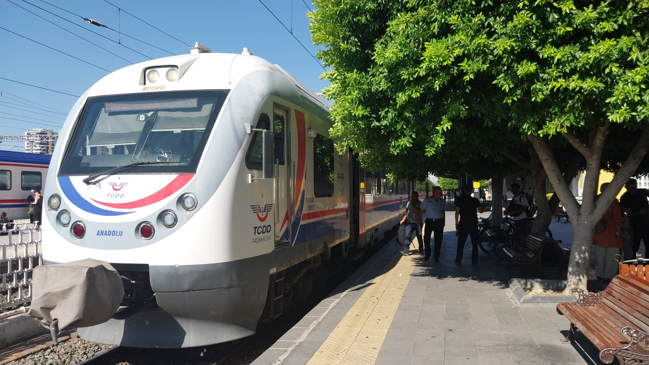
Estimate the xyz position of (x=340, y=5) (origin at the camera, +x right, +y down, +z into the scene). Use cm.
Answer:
(24, -258, 771)

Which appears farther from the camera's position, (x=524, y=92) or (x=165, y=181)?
(x=524, y=92)

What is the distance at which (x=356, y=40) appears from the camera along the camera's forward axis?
310 inches

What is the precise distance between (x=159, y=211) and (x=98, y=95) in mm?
1927

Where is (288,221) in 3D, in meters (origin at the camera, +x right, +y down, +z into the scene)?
(-0.47, 0.51, 6.92)

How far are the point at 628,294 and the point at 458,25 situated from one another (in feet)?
11.6

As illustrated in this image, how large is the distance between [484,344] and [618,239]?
403 centimetres

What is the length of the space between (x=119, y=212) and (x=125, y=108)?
134cm

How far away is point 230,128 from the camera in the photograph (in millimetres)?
5719

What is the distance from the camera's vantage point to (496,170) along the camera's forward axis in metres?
12.7

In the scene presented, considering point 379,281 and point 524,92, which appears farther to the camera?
point 379,281

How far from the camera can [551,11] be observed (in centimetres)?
607

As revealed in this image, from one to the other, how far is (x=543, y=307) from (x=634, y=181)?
417cm

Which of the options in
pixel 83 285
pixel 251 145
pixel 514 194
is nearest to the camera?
pixel 83 285

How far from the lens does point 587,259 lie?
762 cm

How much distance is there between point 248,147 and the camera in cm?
585

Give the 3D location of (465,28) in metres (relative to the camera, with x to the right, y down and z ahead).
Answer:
(1.72, -1.87, 6.44)

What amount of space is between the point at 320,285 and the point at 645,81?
6.20 meters

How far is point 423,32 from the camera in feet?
22.5

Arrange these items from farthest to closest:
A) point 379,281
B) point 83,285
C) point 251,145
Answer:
point 379,281 > point 251,145 > point 83,285

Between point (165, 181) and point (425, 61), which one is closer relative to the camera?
point (165, 181)

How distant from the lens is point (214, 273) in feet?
17.5

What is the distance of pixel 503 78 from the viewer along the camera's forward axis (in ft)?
20.5
